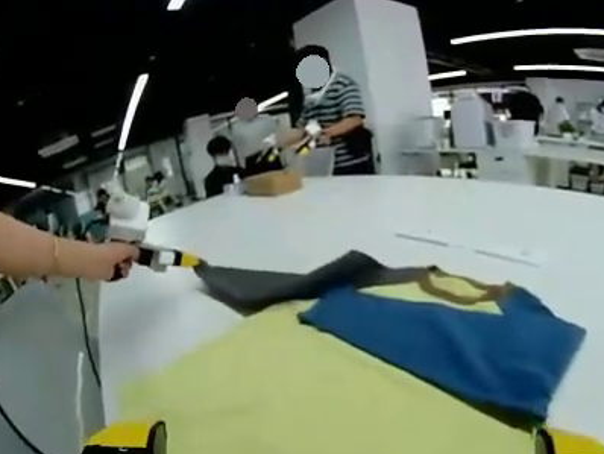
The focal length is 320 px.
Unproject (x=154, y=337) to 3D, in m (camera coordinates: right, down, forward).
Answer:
(-0.226, 0.154, 0.424)

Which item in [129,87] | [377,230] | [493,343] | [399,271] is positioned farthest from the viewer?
[129,87]

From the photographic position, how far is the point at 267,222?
0.940 metres

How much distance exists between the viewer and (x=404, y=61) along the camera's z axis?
3064mm

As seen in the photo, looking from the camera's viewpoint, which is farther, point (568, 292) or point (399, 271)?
point (399, 271)

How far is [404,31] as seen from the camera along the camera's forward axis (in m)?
3.062

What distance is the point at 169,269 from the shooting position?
71.9 cm

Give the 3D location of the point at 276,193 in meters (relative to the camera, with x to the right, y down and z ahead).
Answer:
(-0.108, -0.143, 1.371)

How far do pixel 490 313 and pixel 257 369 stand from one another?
25.8cm

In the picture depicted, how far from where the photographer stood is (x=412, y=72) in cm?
312.6

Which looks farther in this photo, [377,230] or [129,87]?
[129,87]

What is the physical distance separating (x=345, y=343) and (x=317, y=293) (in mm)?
120

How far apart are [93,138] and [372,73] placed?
15.092 ft

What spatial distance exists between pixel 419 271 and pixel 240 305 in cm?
26.5

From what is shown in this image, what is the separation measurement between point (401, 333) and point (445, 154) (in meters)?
2.821

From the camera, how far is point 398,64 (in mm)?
3016

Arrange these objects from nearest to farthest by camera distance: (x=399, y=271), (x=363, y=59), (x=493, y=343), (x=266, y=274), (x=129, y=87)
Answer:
(x=493, y=343)
(x=399, y=271)
(x=266, y=274)
(x=363, y=59)
(x=129, y=87)

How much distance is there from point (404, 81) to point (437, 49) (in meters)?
2.013

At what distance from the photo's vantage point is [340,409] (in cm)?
23.0

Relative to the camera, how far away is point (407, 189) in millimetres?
1016

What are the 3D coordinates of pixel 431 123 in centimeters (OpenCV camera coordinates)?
(109.8, -94.7, 257.6)

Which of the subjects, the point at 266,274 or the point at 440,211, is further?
the point at 440,211

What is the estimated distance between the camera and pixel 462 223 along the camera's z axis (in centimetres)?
60.6
